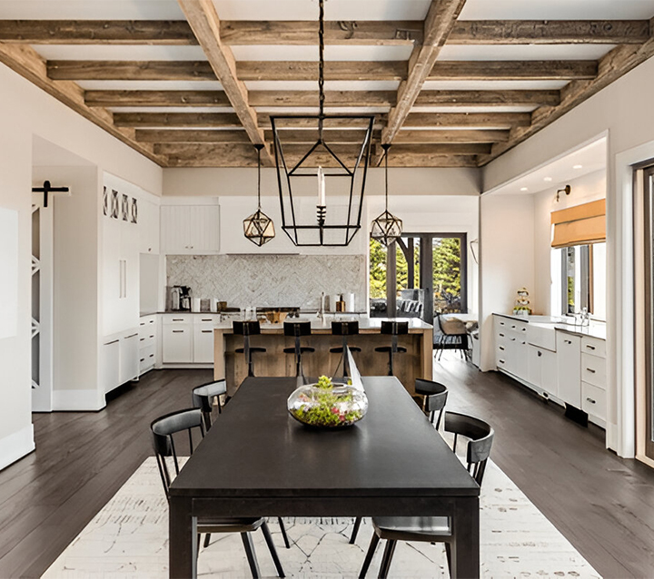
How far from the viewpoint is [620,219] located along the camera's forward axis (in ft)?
13.3

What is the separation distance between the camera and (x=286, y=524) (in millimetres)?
2928

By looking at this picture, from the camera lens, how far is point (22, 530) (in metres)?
2.85

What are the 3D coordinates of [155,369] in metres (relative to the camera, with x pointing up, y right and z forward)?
(-1.21, -2.59, 7.72)

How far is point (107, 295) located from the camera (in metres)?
5.81

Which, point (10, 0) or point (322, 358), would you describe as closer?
point (10, 0)

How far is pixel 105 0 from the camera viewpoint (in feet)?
10.5

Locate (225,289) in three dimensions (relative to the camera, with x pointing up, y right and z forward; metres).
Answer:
(-0.01, -1.62, 8.16)

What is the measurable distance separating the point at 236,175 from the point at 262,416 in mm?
5694

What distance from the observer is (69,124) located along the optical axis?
4.93m

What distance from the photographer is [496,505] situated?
3.16 meters

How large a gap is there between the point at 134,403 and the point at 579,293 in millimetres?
5577

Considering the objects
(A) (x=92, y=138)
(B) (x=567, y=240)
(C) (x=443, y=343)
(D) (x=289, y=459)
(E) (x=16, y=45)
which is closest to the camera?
(D) (x=289, y=459)

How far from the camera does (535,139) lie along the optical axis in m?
5.84

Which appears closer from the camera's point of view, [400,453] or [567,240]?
[400,453]

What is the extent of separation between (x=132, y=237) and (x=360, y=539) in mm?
5202

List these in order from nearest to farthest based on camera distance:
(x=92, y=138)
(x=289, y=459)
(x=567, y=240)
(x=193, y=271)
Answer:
(x=289, y=459), (x=92, y=138), (x=567, y=240), (x=193, y=271)

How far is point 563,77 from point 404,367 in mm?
3217

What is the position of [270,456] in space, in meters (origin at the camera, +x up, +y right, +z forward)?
(-0.61, -0.21, 1.88)

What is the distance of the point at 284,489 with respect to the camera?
1593mm

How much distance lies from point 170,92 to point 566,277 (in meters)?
5.39

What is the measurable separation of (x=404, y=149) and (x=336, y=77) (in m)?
3.15

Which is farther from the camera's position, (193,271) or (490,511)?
(193,271)
